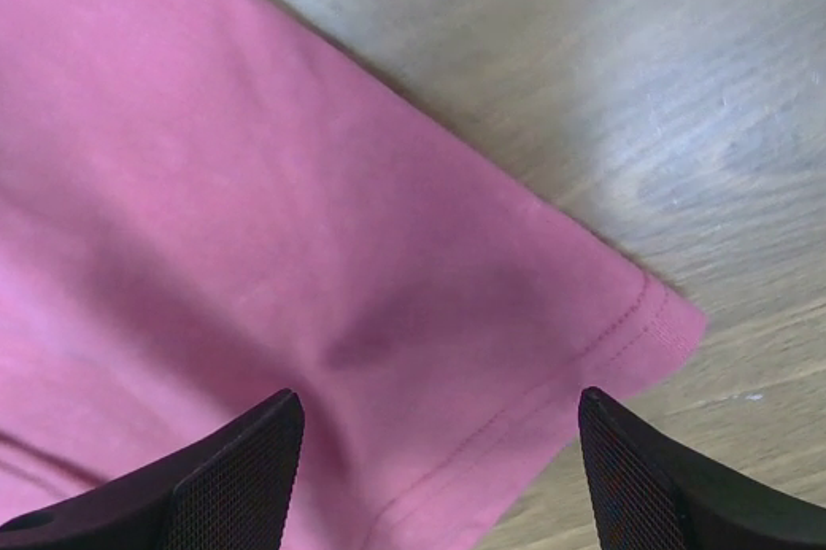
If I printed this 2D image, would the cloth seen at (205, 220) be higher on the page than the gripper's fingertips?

Yes.

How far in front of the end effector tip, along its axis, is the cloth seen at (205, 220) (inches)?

That'd be 1.3 inches.

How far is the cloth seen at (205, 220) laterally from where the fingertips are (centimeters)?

5.4 centimeters left or so.

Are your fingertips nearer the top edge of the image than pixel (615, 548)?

Yes.

